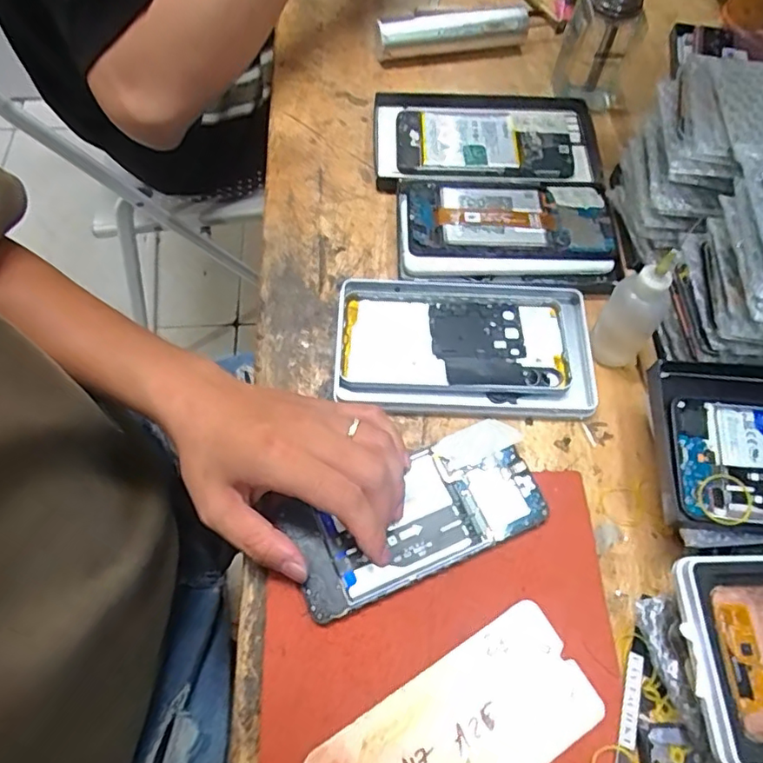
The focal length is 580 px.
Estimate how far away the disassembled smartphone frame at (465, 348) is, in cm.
41.9
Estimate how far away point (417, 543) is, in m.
0.35
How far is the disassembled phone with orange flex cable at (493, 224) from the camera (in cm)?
46.3
